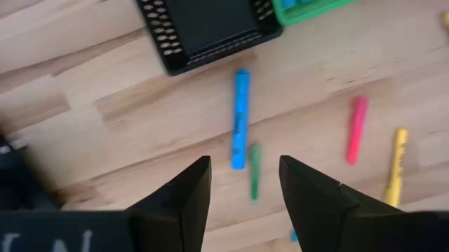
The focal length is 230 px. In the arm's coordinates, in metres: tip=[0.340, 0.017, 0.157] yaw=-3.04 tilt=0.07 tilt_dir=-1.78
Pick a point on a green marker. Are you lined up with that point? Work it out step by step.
Green marker: at (255, 149)
Going straight down, the gripper lands at: (232, 106)
Error right in the picture ≈ 0.028 m
Error up in the picture ≈ -0.058 m
Picture right, in the arm's axes = (cos(yaw), sin(yaw)) = (cos(-3.04), sin(-3.04)) = (-0.995, -0.101)
Picture up, in the arm's axes = (-sin(yaw), cos(yaw)) = (0.101, -0.995)
Move = error right × picture right + error up × picture up = 0.028 × (-0.995, -0.101) + (-0.058) × (0.101, -0.995) = (-0.034, 0.055) m
Target = tip + move = (0.340, 0.017) + (-0.034, 0.055) = (0.306, 0.072) m
Length of the move = √((-0.034)² + 0.055²) = 0.065 m
Lined up (within 0.02 m)? 0.065 ≥ 0.02, so no
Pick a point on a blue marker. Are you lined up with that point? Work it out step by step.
Blue marker: at (242, 75)
Going straight down, the gripper lands at: (232, 106)
Error right in the picture ≈ 0.010 m
Error up in the picture ≈ 0.034 m
Picture right, in the arm's axes = (cos(yaw), sin(yaw)) = (cos(-3.04), sin(-3.04)) = (-0.995, -0.101)
Picture up, in the arm's axes = (-sin(yaw), cos(yaw)) = (0.101, -0.995)
Move = error right × picture right + error up × picture up = 0.010 × (-0.995, -0.101) + 0.034 × (0.101, -0.995) = (-0.007, -0.035) m
Target = tip + move = (0.340, 0.017) + (-0.007, -0.035) = (0.333, -0.018) m
Length of the move = √((-0.007)² + (-0.035)²) = 0.036 m
Lined up (within 0.02 m)? 0.036 ≥ 0.02, so no
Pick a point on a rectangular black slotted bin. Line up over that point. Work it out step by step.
Rectangular black slotted bin: at (201, 30)
Going straight down, the gripper lands at: (232, 106)
Error right in the picture ≈ -0.034 m
Error up in the picture ≈ 0.083 m
Picture right, in the arm's axes = (cos(yaw), sin(yaw)) = (cos(-3.04), sin(-3.04)) = (-0.995, -0.101)
Picture up, in the arm's axes = (-sin(yaw), cos(yaw)) = (0.101, -0.995)
Move = error right × picture right + error up × picture up = -0.034 × (-0.995, -0.101) + 0.083 × (0.101, -0.995) = (0.042, -0.079) m
Target = tip + move = (0.340, 0.017) + (0.042, -0.079) = (0.382, -0.062) m
Length of the move = √(0.042² + (-0.079)²) = 0.089 m
Lined up already (within 0.02 m)? 0.089 ≥ 0.02, so no
